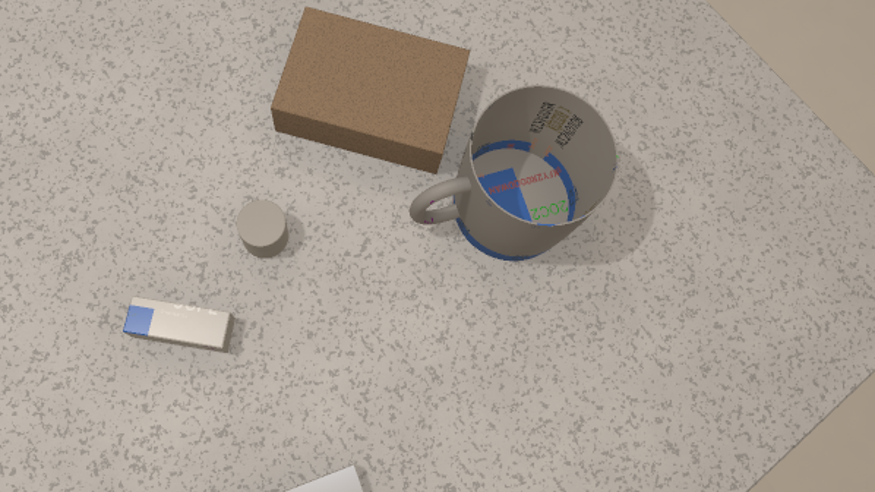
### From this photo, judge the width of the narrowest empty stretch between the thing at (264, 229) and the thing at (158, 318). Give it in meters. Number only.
0.045

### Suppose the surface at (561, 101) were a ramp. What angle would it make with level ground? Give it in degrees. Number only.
90

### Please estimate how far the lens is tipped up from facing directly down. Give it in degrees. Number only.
16

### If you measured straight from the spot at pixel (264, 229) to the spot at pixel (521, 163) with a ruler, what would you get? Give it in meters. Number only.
0.195

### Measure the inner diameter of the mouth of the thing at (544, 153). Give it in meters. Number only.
0.089

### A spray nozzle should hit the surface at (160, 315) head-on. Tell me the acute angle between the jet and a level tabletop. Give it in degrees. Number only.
90

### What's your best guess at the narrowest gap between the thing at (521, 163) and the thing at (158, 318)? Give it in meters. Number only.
0.133

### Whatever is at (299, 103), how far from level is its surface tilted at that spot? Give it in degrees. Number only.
0

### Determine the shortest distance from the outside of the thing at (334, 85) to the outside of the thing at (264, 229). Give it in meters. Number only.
0.062

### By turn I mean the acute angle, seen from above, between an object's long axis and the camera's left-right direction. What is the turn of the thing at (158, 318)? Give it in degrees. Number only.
8

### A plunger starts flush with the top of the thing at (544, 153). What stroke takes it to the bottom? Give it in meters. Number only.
0.100

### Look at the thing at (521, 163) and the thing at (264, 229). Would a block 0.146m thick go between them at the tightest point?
No

